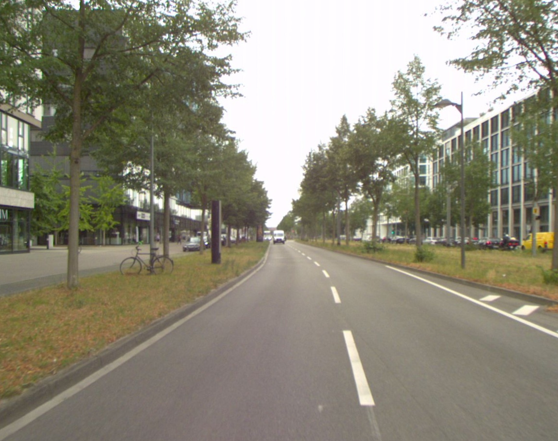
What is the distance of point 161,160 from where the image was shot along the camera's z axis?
19.8 m

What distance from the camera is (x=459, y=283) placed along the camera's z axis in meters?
13.1

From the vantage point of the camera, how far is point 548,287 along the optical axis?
35.9 ft

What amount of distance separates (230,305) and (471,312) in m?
5.25

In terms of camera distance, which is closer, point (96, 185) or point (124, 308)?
point (124, 308)

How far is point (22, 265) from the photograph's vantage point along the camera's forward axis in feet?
71.2

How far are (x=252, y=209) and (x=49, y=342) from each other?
142 ft

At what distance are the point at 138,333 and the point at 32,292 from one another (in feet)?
21.0

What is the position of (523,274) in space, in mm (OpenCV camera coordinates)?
(8250, 1860, 15186)

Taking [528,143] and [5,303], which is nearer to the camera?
[5,303]

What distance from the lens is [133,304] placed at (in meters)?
9.52

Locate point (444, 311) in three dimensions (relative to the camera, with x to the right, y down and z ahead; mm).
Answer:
(3388, 1889, 9124)

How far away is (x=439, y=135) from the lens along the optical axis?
19.7 meters

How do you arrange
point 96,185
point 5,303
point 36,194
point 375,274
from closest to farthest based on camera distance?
point 5,303
point 375,274
point 36,194
point 96,185

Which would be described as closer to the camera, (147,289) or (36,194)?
(147,289)

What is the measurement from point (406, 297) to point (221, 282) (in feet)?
17.9

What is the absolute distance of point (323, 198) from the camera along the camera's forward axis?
50309 millimetres

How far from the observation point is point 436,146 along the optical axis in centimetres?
2132

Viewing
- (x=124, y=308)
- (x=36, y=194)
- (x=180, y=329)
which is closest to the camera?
(x=180, y=329)

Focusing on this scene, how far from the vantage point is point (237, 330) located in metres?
7.71

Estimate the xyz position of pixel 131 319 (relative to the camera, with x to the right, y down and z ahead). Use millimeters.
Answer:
(-2623, 1771, 7636)

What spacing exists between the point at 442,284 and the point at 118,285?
9.81 meters

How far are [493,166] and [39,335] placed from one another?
39.5 m
